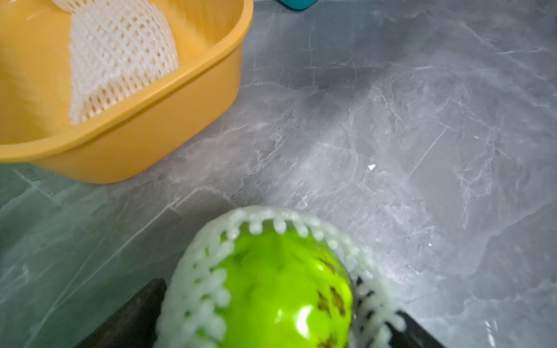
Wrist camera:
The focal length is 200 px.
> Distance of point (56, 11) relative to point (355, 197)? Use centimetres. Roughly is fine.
32 centimetres
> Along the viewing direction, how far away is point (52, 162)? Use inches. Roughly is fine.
3 inches
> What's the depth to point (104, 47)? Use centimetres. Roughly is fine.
13 centimetres
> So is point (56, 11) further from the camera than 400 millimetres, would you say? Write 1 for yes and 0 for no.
0
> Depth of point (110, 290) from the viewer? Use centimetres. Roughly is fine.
11 centimetres
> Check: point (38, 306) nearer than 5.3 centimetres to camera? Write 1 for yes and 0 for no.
0
